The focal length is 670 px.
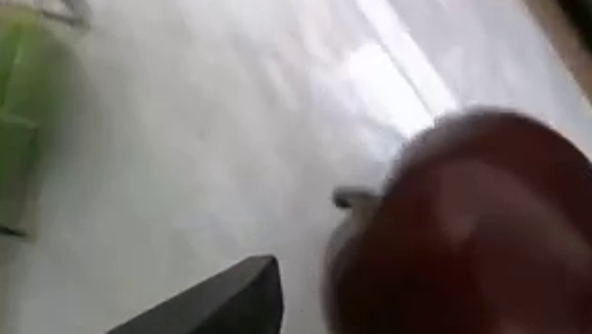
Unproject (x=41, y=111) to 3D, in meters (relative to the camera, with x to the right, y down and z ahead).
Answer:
(-0.062, -0.014, 0.183)

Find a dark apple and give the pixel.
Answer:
(500,283)

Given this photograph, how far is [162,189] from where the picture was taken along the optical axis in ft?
0.592

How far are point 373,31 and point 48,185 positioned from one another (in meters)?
0.092

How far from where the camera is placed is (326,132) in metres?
0.175

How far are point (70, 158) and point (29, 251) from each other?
0.083ft

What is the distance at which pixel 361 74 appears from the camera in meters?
0.175

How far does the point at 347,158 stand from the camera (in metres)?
0.174

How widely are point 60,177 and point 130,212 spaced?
0.064 ft

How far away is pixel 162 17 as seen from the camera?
18.3 cm

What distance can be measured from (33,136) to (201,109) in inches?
1.66

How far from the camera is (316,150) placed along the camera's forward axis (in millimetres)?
176

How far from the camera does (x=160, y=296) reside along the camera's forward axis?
0.589ft

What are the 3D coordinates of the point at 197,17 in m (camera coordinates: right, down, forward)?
(-0.024, -0.039, 0.182)

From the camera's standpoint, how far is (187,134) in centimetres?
18.0
